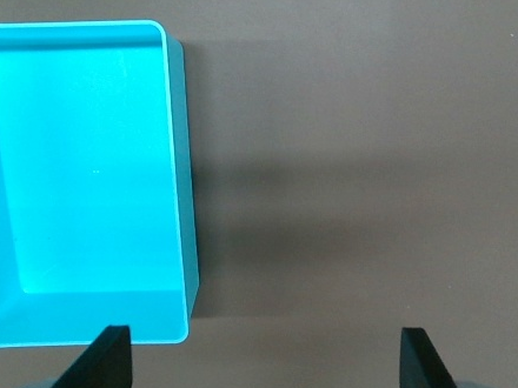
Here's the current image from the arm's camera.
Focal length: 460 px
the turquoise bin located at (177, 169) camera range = 44.1 centimetres
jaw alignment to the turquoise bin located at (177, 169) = left by 10.6 centimetres, up by 3.1 centimetres
